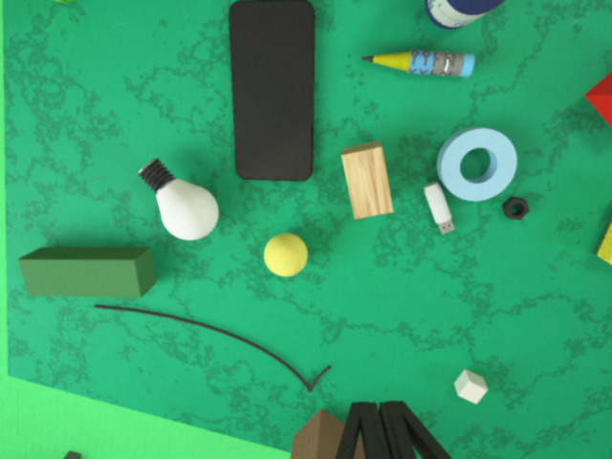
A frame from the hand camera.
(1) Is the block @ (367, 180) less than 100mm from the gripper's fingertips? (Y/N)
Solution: N
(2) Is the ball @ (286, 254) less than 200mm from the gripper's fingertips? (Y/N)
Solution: N
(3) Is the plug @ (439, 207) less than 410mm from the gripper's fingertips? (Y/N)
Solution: Y
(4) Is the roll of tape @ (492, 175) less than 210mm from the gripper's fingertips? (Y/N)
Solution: N
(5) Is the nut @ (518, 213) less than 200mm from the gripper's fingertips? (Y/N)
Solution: N
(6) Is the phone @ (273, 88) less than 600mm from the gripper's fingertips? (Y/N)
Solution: Y
